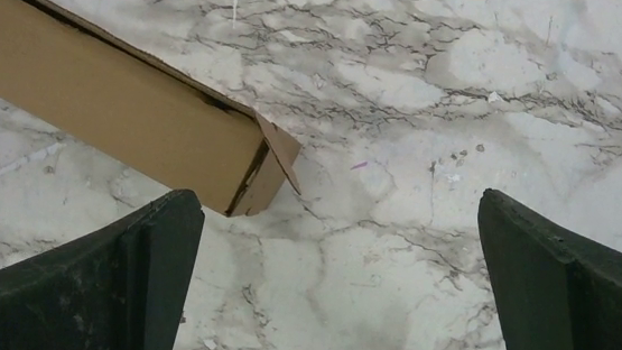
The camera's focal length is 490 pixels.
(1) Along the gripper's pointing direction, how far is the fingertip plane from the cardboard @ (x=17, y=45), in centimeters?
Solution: 11.6 cm
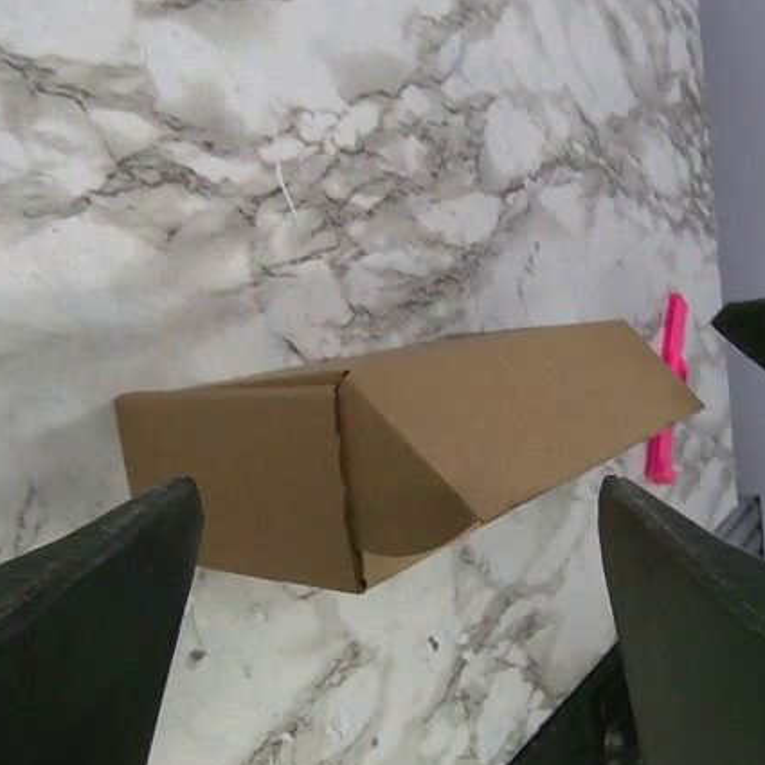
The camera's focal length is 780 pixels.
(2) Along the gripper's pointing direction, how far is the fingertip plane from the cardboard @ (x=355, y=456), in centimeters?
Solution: 2.5 cm
